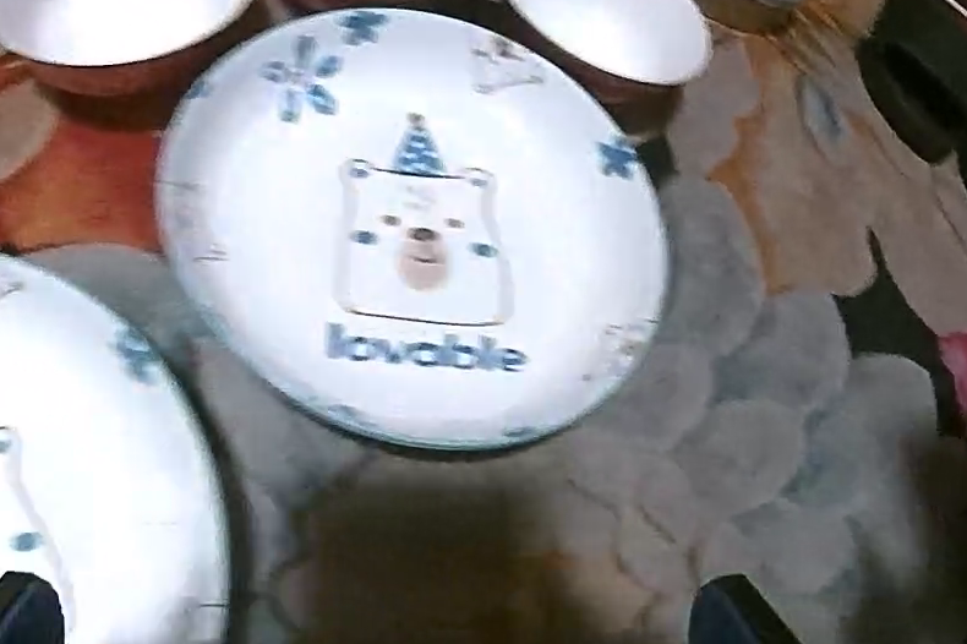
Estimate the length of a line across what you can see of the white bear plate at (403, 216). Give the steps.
Actual span ≈ 18.7 cm
Opposite edges: (177, 111), (645, 344)
Apparent span = sqrt((645 - 177)^2 + (344 - 111)^2) = 523 px
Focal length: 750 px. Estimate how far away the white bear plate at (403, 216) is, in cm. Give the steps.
Depth = focal length * actual span / apparent span = 750 * 18.7 / 523 = 26.8 cm
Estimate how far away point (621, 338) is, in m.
0.263
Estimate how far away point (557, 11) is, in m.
0.340
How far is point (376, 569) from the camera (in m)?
0.244
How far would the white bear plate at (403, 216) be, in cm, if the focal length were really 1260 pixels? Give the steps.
Depth = focal length * actual span / apparent span = 1260 * 18.7 / 523 = 45.1 cm
